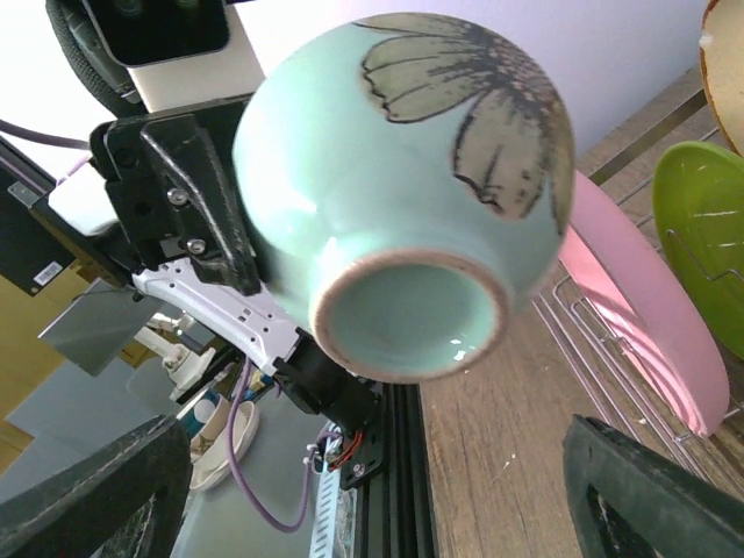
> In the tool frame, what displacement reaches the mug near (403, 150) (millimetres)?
6 mm right; 53 mm up; 43 mm forward
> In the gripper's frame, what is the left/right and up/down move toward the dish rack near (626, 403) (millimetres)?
194 mm right; 164 mm down
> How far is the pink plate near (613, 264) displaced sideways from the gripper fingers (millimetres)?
107 mm right
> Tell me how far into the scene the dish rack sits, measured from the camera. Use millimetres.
roughly 348 mm
